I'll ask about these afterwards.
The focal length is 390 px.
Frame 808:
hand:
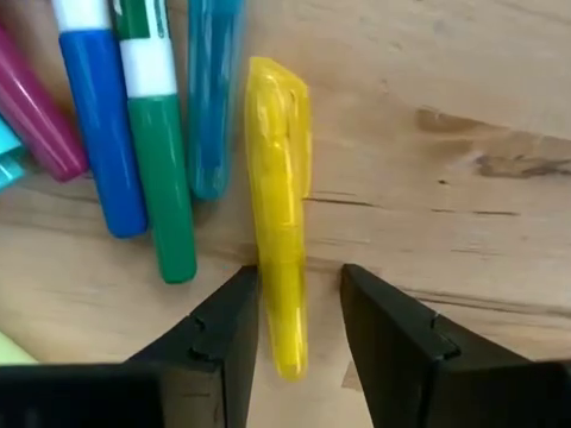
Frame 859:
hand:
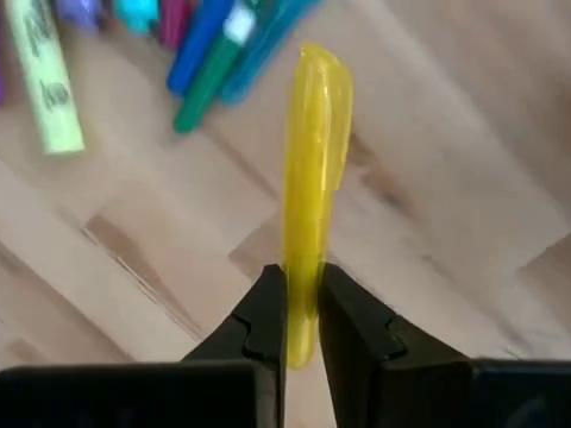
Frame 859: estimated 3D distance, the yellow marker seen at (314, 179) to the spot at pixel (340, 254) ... 11.5 centimetres
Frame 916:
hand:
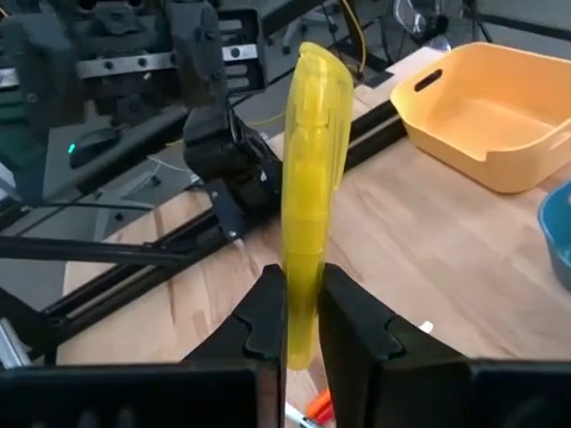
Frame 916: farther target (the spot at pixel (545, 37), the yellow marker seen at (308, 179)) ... The spot at pixel (545, 37)
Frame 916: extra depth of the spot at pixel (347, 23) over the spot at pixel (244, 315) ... 247.8 centimetres
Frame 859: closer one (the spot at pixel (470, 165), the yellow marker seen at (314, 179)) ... The yellow marker seen at (314, 179)
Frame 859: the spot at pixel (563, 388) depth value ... 3.7 centimetres
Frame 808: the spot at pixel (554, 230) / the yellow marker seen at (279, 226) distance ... 7.8 centimetres
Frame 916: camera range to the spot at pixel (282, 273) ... 9.8 centimetres
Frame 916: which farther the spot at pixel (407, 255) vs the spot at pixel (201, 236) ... The spot at pixel (201, 236)
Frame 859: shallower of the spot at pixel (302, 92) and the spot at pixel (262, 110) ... The spot at pixel (302, 92)
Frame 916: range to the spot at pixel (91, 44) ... 22.5 centimetres
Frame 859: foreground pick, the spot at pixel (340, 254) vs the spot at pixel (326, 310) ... The spot at pixel (326, 310)
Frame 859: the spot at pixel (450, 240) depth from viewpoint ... 19.3 centimetres
